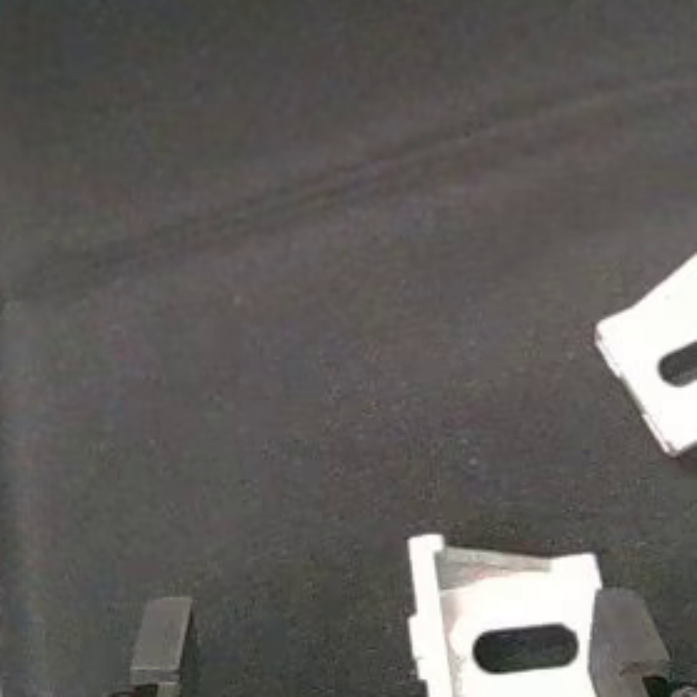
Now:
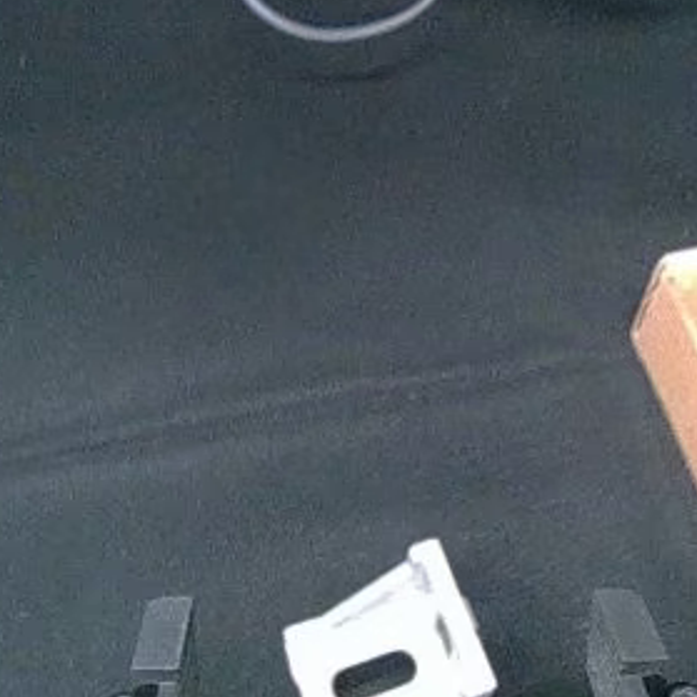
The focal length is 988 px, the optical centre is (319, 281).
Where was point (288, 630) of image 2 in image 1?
[599, 327]
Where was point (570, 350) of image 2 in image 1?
out of view
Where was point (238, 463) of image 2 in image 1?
[497, 186]
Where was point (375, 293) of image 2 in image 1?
[602, 9]
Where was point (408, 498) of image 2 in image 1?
[686, 196]
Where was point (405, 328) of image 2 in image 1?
[642, 38]
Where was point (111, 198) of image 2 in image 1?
out of view
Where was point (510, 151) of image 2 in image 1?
out of view
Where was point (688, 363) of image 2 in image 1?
out of view
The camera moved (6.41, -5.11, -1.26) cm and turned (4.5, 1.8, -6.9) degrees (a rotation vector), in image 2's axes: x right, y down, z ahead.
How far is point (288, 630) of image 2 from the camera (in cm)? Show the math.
In image 1: (599, 327)
Lens distortion: small
With the camera's turn undone = (599, 327) rotated by (-4.5, -1.8, 6.9) degrees = (556, 436)
Shift in x = 556 - 288 = 268 px
Pixels from centre = 556 - 319 = 237 px
Depth = (focal length · move right - pixels from centre · move ahead) / shift = (988 · 6.41 - 237 · (-1.26)) / 268 = (6333.08 - (-298.62)) / 268 = 6631.7 / 268 = 24.7 cm
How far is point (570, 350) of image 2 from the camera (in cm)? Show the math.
In image 1: out of view, so can't triangulate
Depth by eye ≈ 29.8 cm
